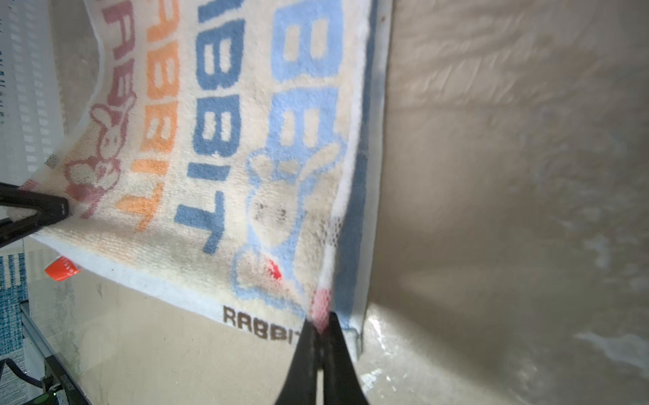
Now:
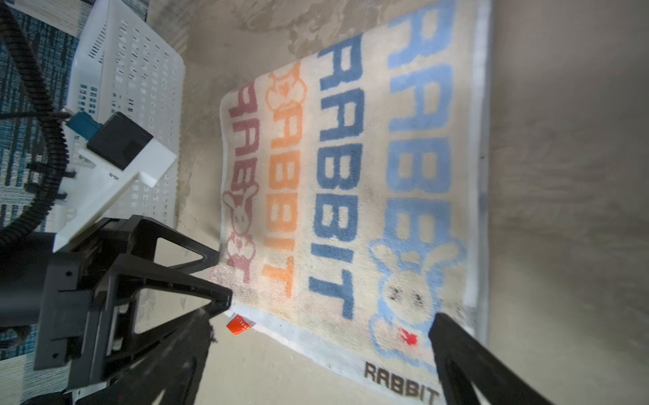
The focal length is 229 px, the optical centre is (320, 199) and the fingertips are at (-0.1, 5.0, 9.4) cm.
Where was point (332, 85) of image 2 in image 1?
out of view
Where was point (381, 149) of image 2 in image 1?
[265, 23]
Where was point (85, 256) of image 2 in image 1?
out of view
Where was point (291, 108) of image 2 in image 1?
out of view
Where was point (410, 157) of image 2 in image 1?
[298, 29]
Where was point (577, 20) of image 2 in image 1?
out of view
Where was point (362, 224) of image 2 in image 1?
[245, 132]
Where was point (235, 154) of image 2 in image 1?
[113, 57]
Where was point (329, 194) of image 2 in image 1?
[210, 97]
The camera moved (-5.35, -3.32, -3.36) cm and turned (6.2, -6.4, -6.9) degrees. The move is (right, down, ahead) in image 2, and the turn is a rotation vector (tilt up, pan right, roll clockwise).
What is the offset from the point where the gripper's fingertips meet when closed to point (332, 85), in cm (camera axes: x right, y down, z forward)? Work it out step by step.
Same point in image 1: out of view, so can't triangulate
Depth by eye ~ 19.6 cm
Right of the camera ~ 1.0 cm
Down from the camera ~ -9.2 cm
Offset = (right, down, depth) - fingertips = (1.0, -9.2, 19.6) - (-0.1, 5.0, 9.4) = (1.1, -14.2, 10.2) cm
Between the fingers? no
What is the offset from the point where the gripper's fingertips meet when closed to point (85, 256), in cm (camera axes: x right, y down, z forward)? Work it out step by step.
Same point in image 1: out of view, so can't triangulate
Depth by eye ~ 14.4 cm
Right of the camera ~ -14.9 cm
Down from the camera ~ 3.4 cm
Offset = (right, down, depth) - fingertips = (-14.9, 3.4, 14.4) - (-0.1, 5.0, 9.4) = (-14.8, -1.6, 5.0) cm
Between the fingers? no
